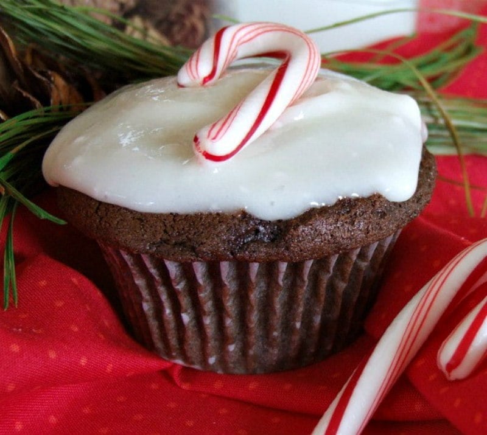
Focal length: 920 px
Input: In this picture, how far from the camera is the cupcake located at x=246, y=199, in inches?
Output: approx. 6.9 inches
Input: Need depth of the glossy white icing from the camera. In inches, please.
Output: approx. 6.9 inches
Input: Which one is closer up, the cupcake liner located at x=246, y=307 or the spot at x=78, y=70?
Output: the cupcake liner located at x=246, y=307
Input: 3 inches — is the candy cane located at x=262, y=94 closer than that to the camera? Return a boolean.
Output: false
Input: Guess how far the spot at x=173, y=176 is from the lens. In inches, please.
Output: approx. 7.0 inches
